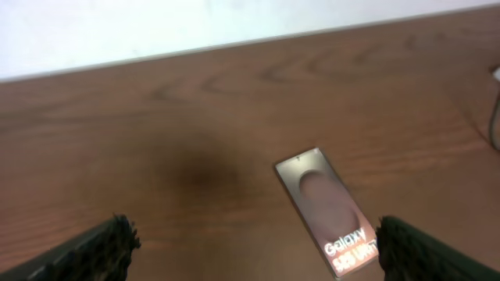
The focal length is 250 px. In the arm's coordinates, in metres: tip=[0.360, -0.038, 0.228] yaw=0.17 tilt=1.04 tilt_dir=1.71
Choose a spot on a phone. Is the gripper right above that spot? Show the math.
Phone: at (341, 229)
Going straight down, the gripper lands: below the image
Offset right in the image ~ 0.130 m
Offset up in the image ~ 0.059 m
Image right, in the arm's axes = (cos(yaw), sin(yaw)) = (cos(0.17), sin(0.17)) = (0.986, 0.169)
Image up, in the arm's axes = (-sin(yaw), cos(yaw)) = (-0.169, 0.986)
Move = offset right * image right + offset up * image up = 0.130 * (0.986, 0.169) + 0.059 * (-0.169, 0.986) = (0.118, 0.080) m
Goal = tip + move = (0.360, -0.038) + (0.118, 0.080) = (0.478, 0.042) m
Distance to move = sqrt(0.118**2 + 0.080**2) = 0.143 m
Lined up (within 0.02 m)? 0.143 >= 0.02, so no
